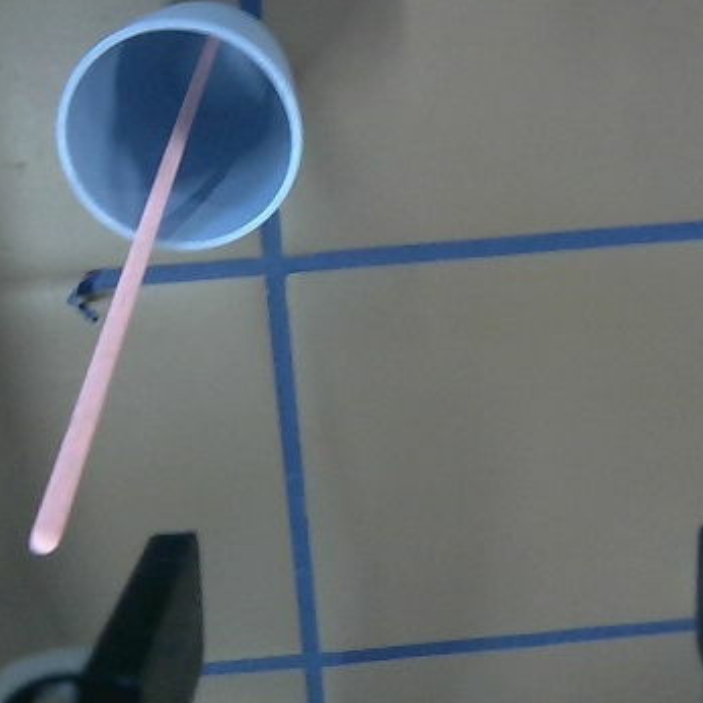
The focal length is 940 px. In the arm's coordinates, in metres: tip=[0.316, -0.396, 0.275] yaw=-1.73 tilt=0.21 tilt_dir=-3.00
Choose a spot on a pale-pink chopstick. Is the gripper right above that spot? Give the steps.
Pale-pink chopstick: pixel (57, 499)
Going straight down, the gripper lands at: (360, 158)
Gap right in the picture ≈ -0.086 m
Gap up in the picture ≈ -0.031 m
Picture right, in the arm's axes = (cos(yaw), sin(yaw)) = (cos(-1.73), sin(-1.73)) = (-0.159, -0.987)
Picture up, in the arm's axes = (-sin(yaw), cos(yaw)) = (0.987, -0.159)
Move = gap right × picture right + gap up × picture up = -0.086 × (-0.159, -0.987) + (-0.031) × (0.987, -0.159) = (-0.017, 0.090) m
Target = tip + move = (0.316, -0.396) + (-0.017, 0.090) = (0.299, -0.306) m
Length of the move = √((-0.017)² + 0.090²) = 0.092 m
Lined up (within 0.02 m)? 0.092 ≥ 0.02, so no
